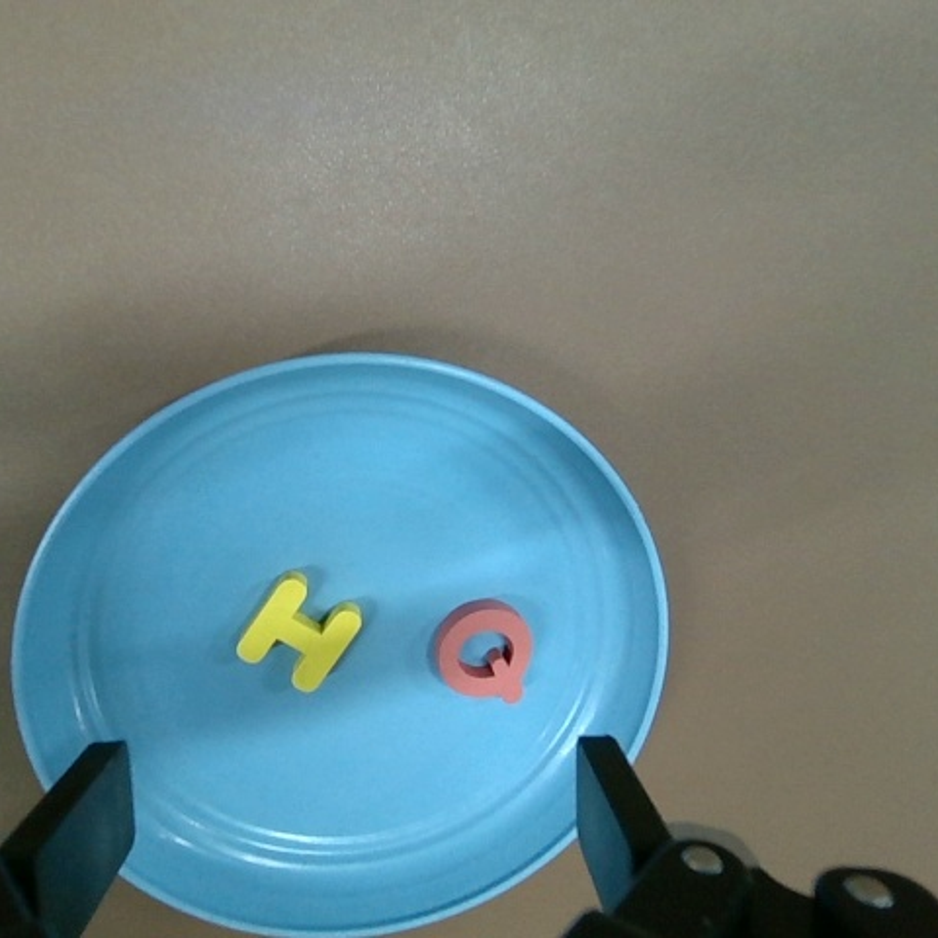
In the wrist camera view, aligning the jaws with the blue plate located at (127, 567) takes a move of 0.072 meters to the left and 0.023 meters up.
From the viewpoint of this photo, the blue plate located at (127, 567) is 0.228 meters away.
